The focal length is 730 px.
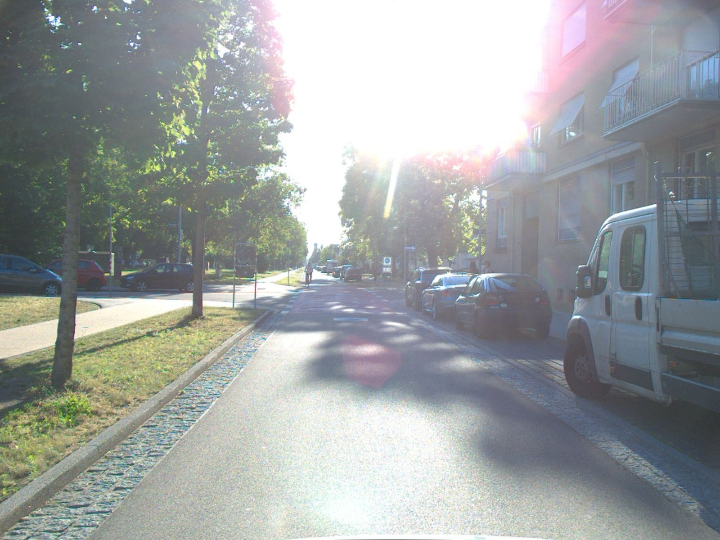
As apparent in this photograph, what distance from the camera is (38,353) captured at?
11435 mm

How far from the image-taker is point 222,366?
11.2 meters

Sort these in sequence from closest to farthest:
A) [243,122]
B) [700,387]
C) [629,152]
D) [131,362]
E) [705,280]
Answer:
[700,387]
[705,280]
[131,362]
[243,122]
[629,152]

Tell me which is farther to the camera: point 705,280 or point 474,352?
point 474,352

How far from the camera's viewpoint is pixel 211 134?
690 inches

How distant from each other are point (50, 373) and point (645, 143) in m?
15.0

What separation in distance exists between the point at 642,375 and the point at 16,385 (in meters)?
6.86

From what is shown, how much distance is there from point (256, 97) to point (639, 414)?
1426cm

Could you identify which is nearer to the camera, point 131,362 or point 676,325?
point 676,325

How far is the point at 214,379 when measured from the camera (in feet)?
32.3

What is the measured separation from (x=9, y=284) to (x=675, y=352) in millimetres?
27735

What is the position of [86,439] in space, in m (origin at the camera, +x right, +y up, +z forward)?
(-2.31, -1.37, 6.25)

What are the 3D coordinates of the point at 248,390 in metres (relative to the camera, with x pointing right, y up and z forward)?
(-1.36, -1.40, 8.92)

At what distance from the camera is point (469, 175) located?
54.5 m

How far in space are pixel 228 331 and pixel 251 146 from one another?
416cm

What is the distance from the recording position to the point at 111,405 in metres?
7.57

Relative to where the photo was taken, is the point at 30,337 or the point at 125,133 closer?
the point at 125,133

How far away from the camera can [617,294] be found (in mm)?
7718

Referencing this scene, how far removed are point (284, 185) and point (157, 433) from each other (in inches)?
2544

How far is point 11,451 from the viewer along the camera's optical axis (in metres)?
5.86

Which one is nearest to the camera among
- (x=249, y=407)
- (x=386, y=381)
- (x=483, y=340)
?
(x=249, y=407)

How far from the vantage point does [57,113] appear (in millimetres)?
6586

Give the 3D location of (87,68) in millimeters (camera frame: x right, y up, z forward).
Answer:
(-2485, 1762, 6746)
